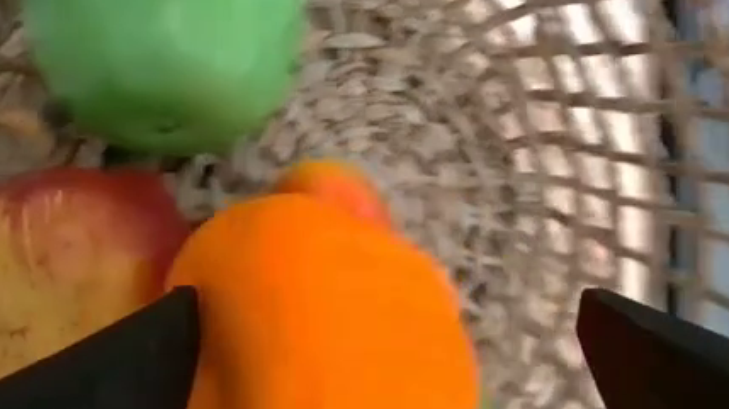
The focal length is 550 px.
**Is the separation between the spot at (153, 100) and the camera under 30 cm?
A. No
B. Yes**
B

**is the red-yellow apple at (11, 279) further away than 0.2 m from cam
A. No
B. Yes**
A

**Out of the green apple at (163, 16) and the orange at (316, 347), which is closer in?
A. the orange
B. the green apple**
A

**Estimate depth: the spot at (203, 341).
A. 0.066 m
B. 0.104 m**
B

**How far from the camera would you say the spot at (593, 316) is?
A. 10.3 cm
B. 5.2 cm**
A

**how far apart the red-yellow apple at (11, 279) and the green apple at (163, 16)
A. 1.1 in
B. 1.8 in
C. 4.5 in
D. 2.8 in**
D

